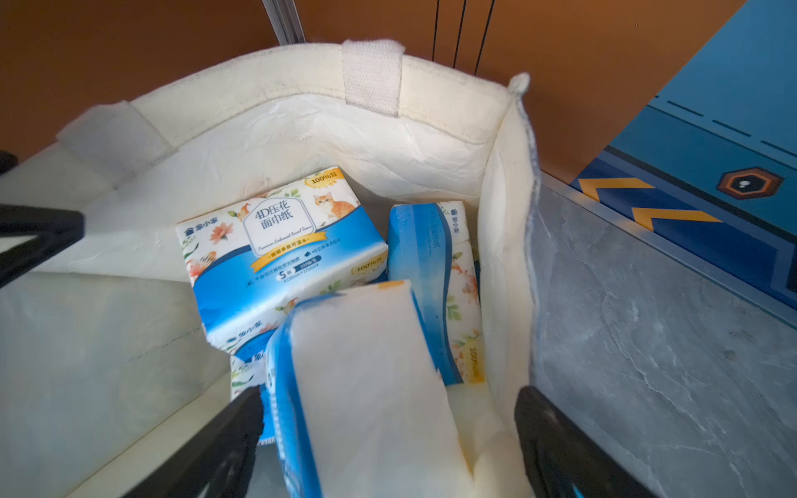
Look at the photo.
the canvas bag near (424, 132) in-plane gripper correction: Right 2 cm / up 7 cm.
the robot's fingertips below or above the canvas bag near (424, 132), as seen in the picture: Below.
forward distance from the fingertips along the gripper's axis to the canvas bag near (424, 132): 13 cm.
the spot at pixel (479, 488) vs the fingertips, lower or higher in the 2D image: Lower.
